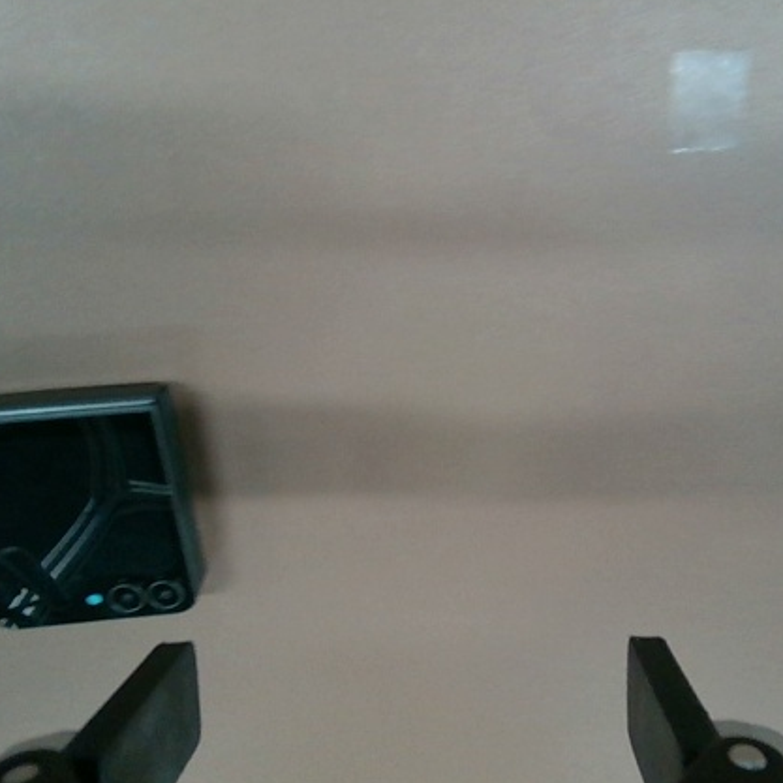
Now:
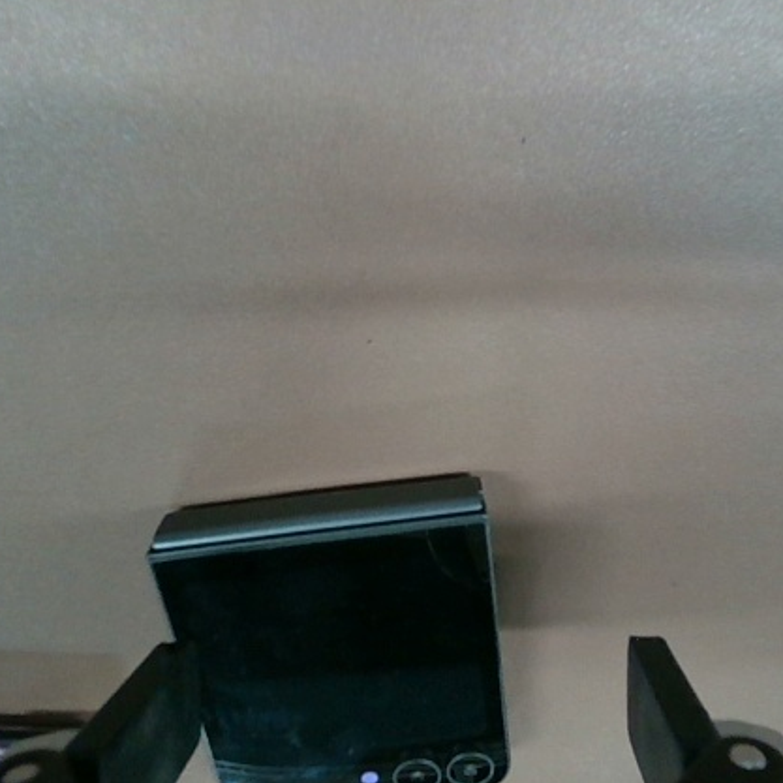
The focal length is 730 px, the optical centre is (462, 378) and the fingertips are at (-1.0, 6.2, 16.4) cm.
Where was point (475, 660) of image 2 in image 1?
[161, 512]
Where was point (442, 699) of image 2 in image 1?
[139, 541]
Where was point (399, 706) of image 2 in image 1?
[108, 545]
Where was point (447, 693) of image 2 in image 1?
[143, 537]
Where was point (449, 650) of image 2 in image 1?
[139, 503]
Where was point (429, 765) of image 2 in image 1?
[133, 589]
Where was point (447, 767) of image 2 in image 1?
[147, 591]
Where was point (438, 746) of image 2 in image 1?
[140, 576]
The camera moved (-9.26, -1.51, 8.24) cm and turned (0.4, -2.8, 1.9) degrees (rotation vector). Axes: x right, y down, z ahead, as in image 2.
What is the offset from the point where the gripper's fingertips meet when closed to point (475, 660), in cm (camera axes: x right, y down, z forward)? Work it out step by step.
In image 1: (161, 512)
Lens distortion: small
Corrected for the turn = (161, 512) rotated by (-0.4, 2.8, -1.9) degrees = (206, 524)
Disparity in x = 206 - 475 = -269 px
Pixels from centre = 206 - 462 = -256 px
Depth = (focal length · move right - pixels from centre · move ahead) / disparity = (730 · (-9.26) - (-256) · 8.24) / (-269) = (-6759.8 - (-2109.44)) / (-269) = -4650.36 / (-269) = 17.3 cm
Right of the camera = (x - centre x) · depth / focal length = (475 - 462) · 17.3 / 730 = 0.3 cm
Down from the camera = (y - centre y) · depth / focal length = (660 - 378) · 17.3 / 730 = 6.7 cm
Offset = (right, down, depth) - fingertips = (0.3, 6.7, 17.3) - (-1.0, 6.2, 16.4) = (1.3, 0.5, 0.9) cm
Is that point where the fingertips would close? maybe
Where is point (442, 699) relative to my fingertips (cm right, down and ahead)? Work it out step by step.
In image 1: (139, 541)
Lens distortion: small
Corrected for the turn = (139, 541) rotated by (-0.4, 2.8, -1.9) degrees = (186, 553)
Disparity in x = 186 - 442 = -256 px
Pixels from centre = 186 - 462 = -276 px
Depth = (focal length · move right - pixels from centre · move ahead) / disparity = (730 · (-9.26) - (-276) · 8.24) / (-256) = (-6759.8 - (-2274.24)) / (-256) = -4485.56 / (-256) = 17.5 cm
Right of the camera = (x - centre x) · depth / focal length = (442 - 462) · 17.5 / 730 = -0.5 cm
Down from the camera = (y - centre y) · depth / focal length = (699 - 378) · 17.5 / 730 = 7.7 cm
Offset = (right, down, depth) - fingertips = (-0.5, 7.7, 17.5) - (-1.0, 6.2, 16.4) = (0.5, 1.5, 1.1) cm
Is that point where the fingertips would close? maybe
